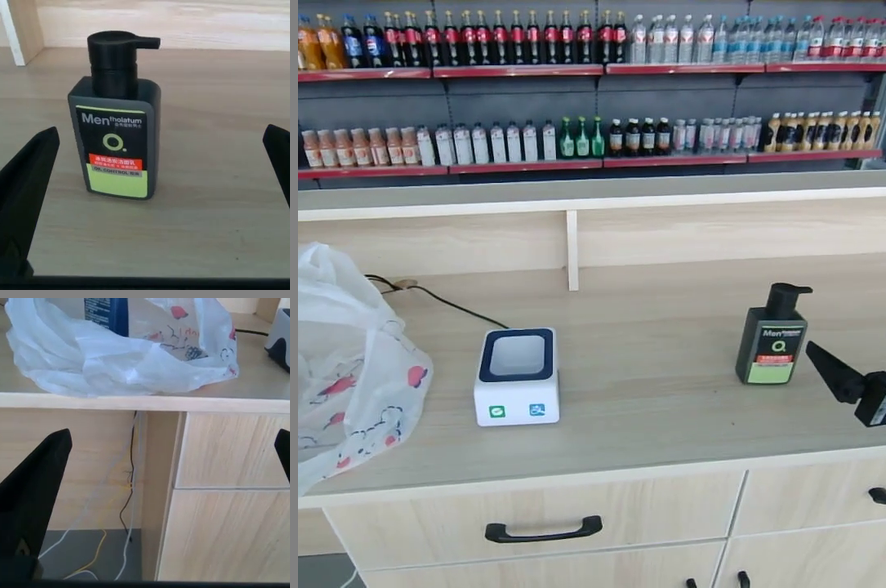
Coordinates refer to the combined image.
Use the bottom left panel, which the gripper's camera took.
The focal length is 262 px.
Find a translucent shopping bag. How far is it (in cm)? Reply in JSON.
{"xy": [124, 346], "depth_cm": 20.0}
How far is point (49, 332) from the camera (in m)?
0.263
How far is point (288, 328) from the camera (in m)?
0.369
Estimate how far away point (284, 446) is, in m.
0.121
